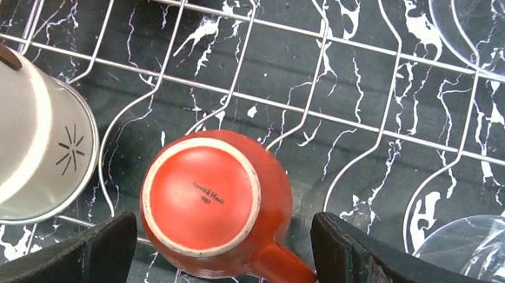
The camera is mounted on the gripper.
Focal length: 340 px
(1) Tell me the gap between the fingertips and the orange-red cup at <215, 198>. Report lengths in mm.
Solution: The gap is 39mm.
